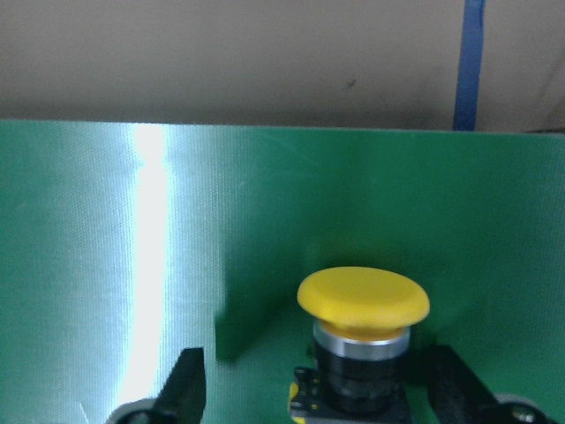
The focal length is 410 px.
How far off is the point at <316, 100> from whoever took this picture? 204 mm.
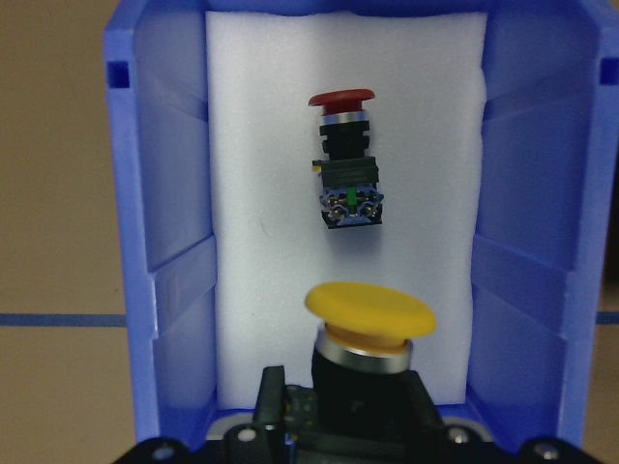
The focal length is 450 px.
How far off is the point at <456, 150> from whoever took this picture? 284 mm.
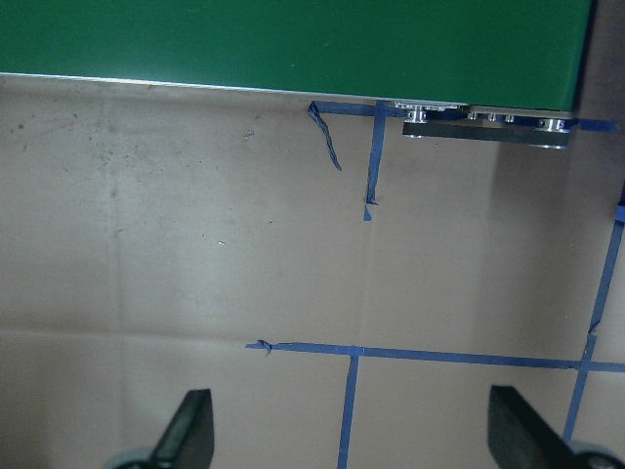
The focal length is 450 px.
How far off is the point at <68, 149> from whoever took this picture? 422 mm.
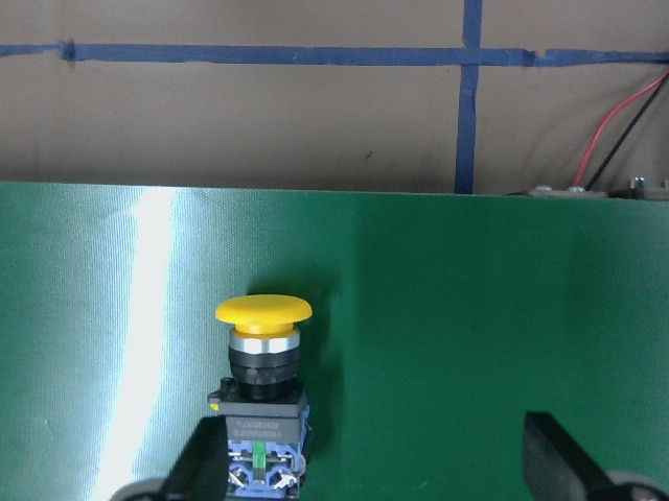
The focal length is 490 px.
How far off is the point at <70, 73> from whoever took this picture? 288 mm.
